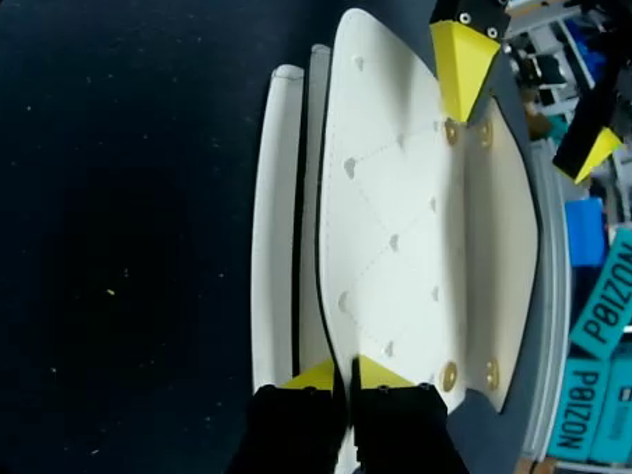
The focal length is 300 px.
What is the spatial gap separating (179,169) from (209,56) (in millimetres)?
65

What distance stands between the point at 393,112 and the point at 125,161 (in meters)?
0.12

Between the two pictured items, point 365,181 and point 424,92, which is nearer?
point 365,181

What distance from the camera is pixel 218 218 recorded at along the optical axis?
12.6 centimetres

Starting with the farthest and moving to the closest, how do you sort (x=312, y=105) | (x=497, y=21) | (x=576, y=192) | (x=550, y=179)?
(x=576, y=192)
(x=550, y=179)
(x=312, y=105)
(x=497, y=21)

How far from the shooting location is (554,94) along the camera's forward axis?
1.93m

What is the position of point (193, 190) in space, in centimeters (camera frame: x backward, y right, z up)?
(-12.1, -5.4, 2.0)

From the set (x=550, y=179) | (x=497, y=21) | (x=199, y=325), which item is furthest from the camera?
(x=550, y=179)

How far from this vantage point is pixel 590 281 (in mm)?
540

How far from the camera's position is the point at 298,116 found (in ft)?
0.49

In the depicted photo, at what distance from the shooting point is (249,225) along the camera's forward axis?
134 mm

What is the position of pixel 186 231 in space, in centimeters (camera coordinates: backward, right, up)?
(-11.8, -5.5, 0.3)

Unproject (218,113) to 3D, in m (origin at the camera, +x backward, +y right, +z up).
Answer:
(-0.130, -0.048, 0.059)

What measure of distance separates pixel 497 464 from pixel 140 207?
497mm

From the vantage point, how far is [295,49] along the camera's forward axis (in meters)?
0.16

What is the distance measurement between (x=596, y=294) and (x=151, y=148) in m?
0.91

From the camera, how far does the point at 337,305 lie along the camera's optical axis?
0.10 m

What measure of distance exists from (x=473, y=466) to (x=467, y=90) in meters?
0.37

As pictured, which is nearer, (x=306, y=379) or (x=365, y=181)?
(x=306, y=379)

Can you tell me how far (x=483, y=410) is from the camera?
239 millimetres

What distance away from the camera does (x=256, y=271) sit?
0.13 meters

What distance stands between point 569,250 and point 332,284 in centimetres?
85.0

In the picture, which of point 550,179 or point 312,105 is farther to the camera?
point 550,179
